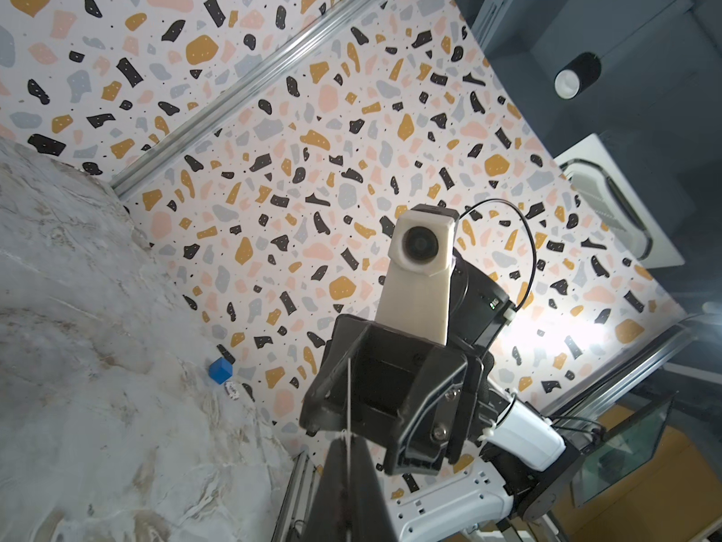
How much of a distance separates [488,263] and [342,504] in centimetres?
77.0

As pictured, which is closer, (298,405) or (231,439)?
(231,439)

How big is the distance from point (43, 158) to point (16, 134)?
43 mm

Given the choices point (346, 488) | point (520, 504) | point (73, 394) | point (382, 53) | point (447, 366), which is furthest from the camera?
point (382, 53)

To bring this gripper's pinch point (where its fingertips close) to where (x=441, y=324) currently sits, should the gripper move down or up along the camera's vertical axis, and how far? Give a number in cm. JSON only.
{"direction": "up", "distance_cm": 2.1}

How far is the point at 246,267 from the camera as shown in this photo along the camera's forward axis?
0.734 metres

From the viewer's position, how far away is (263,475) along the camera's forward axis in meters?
0.517

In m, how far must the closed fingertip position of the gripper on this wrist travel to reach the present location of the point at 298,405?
0.697

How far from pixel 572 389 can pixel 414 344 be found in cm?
76.1

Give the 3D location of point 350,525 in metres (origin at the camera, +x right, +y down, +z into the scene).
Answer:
(-0.002, 0.051, 0.063)

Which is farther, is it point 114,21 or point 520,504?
point 114,21

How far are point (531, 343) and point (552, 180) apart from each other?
1.249 ft

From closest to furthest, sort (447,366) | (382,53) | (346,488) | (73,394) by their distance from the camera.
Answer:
(346,488) → (447,366) → (73,394) → (382,53)

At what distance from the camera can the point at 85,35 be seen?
1.475 feet

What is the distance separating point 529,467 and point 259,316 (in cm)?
59.0

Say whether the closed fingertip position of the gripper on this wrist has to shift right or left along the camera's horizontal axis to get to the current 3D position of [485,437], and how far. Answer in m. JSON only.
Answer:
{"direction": "right", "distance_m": 0.134}

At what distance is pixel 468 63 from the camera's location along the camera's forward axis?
795 mm

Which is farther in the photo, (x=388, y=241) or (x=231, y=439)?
(x=388, y=241)

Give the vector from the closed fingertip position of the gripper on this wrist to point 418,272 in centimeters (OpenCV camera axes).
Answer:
(4.1, -5.3, 10.3)

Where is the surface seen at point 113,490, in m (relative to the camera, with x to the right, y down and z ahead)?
(-0.245, 0.203, 0.282)

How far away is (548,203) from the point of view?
78.1 cm

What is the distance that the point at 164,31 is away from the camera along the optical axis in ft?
1.714

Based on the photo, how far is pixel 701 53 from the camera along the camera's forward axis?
5.879ft

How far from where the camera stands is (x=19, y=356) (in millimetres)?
281

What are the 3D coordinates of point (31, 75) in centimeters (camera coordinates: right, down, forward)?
(-49.1, -27.3, 44.1)

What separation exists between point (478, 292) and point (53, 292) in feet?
1.608

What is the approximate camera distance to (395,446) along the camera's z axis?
0.392 feet
